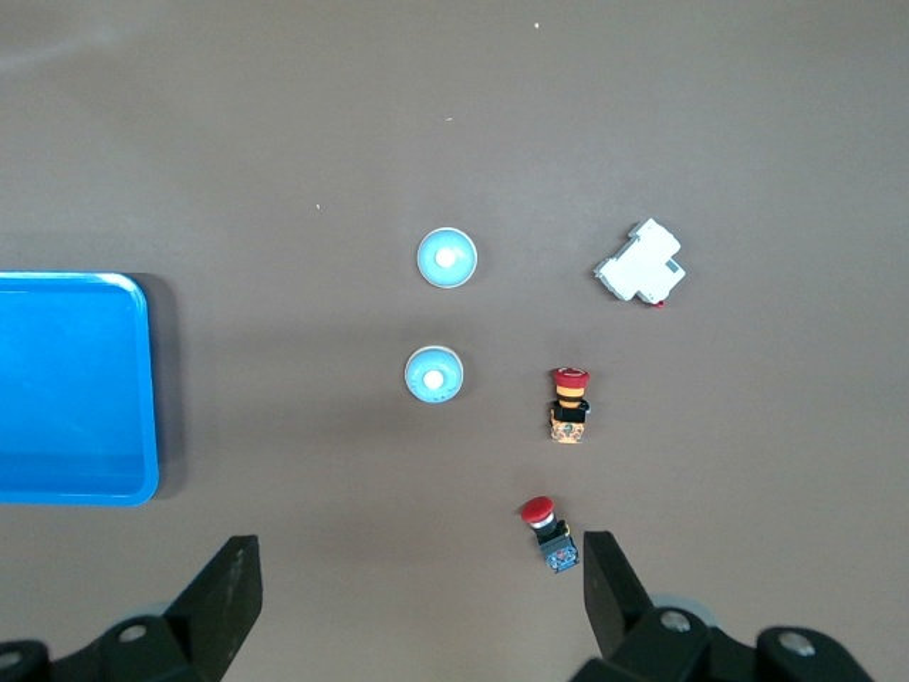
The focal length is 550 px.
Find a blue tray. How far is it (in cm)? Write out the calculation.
Location: (77, 405)
Edge pixels: (78, 273), (78, 503)
Span in the image = 503 - 273 = 230 px
Physical span: about 26.1 cm
Distance from the camera = focal length * physical span / span in the image = 550 * 26.1 / 230 = 62.4 cm
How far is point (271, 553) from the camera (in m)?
0.654
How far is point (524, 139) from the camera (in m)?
0.575
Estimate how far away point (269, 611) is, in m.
0.665
